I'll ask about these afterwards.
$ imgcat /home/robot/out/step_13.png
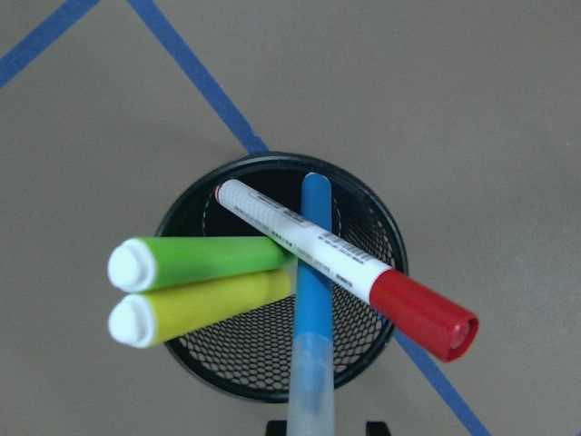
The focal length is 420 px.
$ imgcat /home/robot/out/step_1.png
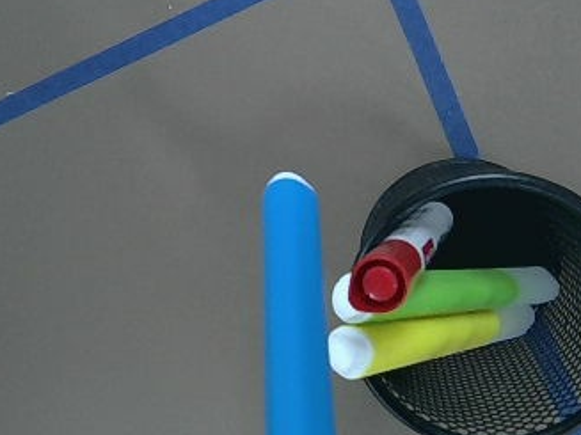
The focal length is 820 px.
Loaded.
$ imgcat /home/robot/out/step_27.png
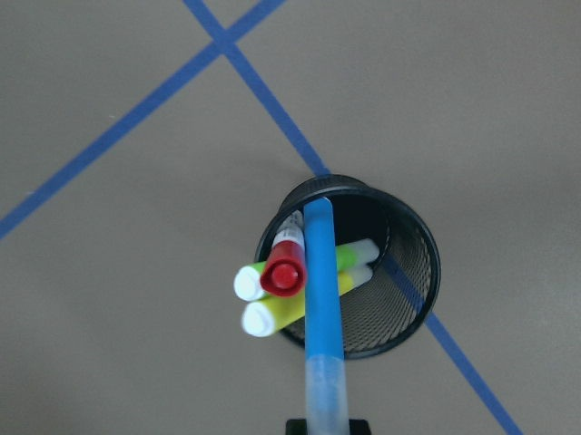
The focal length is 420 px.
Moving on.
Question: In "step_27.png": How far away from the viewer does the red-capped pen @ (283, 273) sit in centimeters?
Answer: 17.0

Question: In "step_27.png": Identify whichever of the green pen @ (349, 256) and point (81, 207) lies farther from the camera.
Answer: point (81, 207)

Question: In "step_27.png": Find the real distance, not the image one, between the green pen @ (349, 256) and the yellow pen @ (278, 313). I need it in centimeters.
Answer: 6.9

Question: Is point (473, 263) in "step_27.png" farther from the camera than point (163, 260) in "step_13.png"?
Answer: yep

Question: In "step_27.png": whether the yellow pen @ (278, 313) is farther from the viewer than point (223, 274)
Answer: nope

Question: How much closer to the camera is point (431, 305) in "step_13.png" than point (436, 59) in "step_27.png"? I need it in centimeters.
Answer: 15.1

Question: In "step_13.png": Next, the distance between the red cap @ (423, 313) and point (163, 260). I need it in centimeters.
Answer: 7.6

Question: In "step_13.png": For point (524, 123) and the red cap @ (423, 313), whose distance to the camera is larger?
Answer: point (524, 123)

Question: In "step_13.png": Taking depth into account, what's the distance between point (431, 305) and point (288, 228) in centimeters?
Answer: 6.5

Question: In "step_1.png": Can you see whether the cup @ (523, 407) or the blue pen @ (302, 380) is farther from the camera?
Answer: cup

